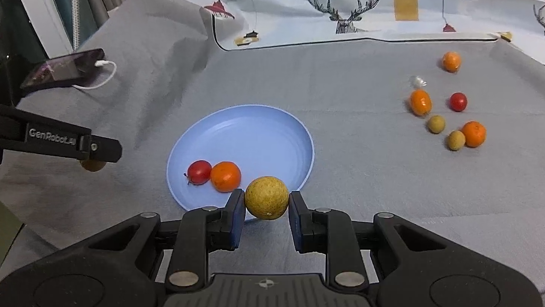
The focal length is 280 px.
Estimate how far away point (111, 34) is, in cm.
42.6
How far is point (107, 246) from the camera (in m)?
0.07
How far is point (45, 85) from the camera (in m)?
0.33
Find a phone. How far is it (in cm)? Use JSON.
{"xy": [66, 71], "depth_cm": 34.7}
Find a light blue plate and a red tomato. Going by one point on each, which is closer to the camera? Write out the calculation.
Light blue plate: pixel (264, 140), depth ≈ 40.6 cm
Red tomato: pixel (197, 173), depth ≈ 36.2 cm
Comparison: 36.2 < 40.6
Closer: red tomato
